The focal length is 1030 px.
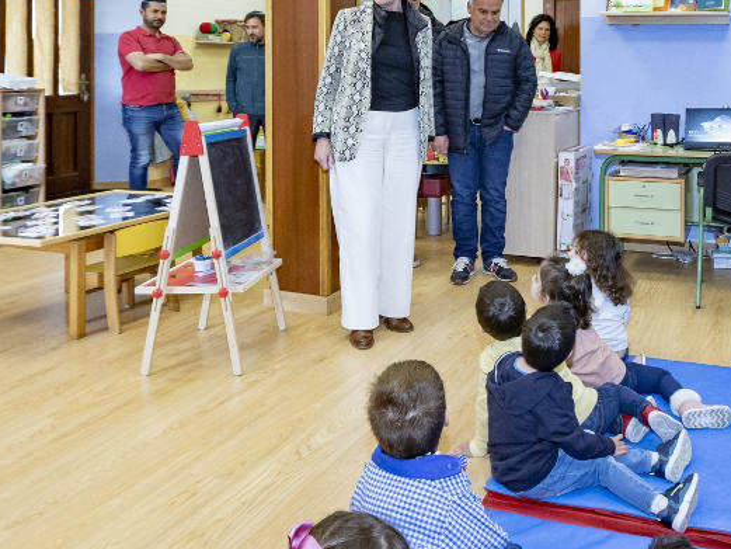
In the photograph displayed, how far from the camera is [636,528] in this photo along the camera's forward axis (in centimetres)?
268

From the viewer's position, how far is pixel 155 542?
2.78 meters

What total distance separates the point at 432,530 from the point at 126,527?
112 centimetres

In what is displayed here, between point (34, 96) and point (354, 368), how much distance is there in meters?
4.62

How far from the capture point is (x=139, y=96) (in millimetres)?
7628

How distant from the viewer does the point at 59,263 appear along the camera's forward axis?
6.54m

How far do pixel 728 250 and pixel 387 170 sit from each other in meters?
2.77

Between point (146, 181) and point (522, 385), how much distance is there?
5.51 metres

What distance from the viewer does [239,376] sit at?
166 inches

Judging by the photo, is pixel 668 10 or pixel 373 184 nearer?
pixel 373 184

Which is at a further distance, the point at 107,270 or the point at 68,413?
the point at 107,270

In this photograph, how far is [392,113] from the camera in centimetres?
459

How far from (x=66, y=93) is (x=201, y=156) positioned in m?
5.36

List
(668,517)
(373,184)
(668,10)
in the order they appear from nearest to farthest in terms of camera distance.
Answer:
(668,517), (373,184), (668,10)

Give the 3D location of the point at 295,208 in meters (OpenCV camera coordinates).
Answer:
(-0.35, -0.33, 5.18)

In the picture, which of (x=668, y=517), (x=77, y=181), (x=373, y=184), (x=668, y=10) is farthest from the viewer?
(x=77, y=181)

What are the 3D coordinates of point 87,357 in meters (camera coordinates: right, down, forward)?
(-1.19, 0.36, 4.49)

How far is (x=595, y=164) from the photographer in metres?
6.82

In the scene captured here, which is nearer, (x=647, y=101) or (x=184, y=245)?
(x=184, y=245)

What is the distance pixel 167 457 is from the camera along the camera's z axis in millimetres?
3368

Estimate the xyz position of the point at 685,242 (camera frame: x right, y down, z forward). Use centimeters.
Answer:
(204, -21, 651)

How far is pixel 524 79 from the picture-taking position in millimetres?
6112

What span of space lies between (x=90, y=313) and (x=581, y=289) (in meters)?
2.81
